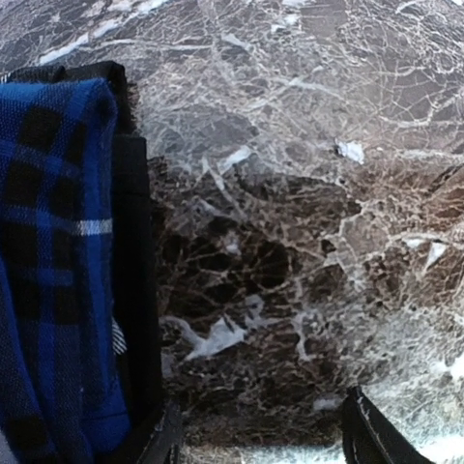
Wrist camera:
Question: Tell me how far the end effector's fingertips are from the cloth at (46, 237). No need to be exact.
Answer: Roughly 8cm.

